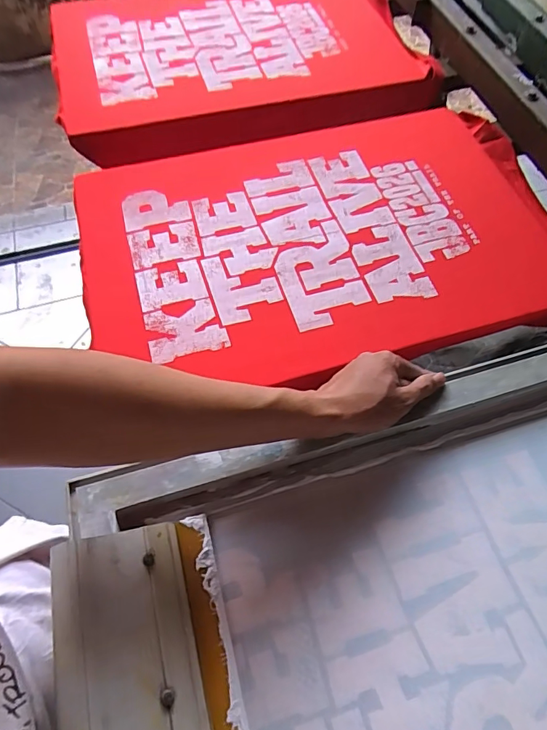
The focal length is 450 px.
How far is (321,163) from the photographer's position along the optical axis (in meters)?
0.665

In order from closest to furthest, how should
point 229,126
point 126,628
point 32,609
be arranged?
point 126,628
point 32,609
point 229,126

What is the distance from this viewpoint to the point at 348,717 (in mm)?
358

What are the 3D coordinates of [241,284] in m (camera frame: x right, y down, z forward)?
(-0.038, -0.099, 0.563)

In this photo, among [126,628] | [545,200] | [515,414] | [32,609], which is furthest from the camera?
[545,200]

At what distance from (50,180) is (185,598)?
2.141 metres

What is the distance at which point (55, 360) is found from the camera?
314mm

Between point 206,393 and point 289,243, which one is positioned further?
point 289,243

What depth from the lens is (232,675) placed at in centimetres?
36.7

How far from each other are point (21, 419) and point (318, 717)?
31.7 cm

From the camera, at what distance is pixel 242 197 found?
0.634 metres

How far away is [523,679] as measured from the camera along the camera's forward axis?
366 mm

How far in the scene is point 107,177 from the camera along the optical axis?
2.173 ft

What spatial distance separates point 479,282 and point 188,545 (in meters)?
0.450

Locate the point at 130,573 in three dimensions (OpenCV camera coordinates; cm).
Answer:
(-11.4, 16.8, 37.6)

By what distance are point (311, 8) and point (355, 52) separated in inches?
7.66

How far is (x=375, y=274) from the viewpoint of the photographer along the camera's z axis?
56.6 cm

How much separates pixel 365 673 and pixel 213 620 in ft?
0.433

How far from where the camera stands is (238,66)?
30.76 inches

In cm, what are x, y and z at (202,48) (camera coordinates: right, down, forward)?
(-12.4, -55.6, 80.3)

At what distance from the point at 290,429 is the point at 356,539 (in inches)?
4.98

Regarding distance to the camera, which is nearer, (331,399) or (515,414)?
(331,399)

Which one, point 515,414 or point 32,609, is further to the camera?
point 515,414
